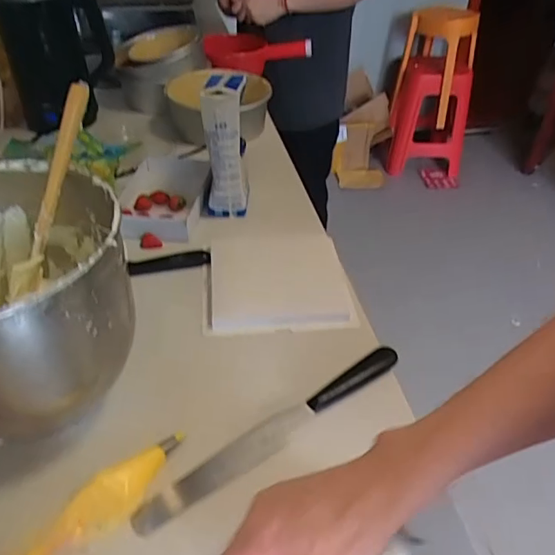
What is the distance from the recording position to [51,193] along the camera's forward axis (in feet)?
1.515

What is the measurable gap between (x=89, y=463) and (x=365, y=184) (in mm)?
2292

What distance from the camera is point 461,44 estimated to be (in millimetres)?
2554

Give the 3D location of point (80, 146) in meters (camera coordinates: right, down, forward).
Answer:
(-0.314, -0.210, 0.794)

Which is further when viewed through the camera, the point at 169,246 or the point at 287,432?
the point at 169,246

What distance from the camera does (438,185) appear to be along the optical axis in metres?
2.740

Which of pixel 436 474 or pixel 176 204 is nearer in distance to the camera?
pixel 436 474

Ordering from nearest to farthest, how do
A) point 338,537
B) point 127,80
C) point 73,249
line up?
1. point 338,537
2. point 73,249
3. point 127,80

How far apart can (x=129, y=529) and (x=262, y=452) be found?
0.137 m

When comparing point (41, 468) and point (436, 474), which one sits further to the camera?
point (41, 468)

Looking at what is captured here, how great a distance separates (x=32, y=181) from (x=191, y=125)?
524 mm

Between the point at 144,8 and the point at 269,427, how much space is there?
1908mm

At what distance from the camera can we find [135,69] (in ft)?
3.407

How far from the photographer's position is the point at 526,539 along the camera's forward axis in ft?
3.990

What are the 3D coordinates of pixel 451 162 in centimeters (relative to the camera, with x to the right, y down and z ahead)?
(94.2, -62.1, 274.8)

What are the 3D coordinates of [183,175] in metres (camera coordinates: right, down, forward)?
(-0.165, -0.179, 0.874)

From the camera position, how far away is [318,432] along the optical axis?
0.501 metres

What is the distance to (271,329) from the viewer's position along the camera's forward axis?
60.6 cm

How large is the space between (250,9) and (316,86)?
288 mm

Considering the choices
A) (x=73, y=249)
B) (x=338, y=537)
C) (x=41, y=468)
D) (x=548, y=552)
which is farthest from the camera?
(x=548, y=552)

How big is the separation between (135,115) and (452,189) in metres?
1.993

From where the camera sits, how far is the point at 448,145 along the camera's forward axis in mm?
2696

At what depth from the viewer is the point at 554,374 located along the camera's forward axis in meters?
0.315
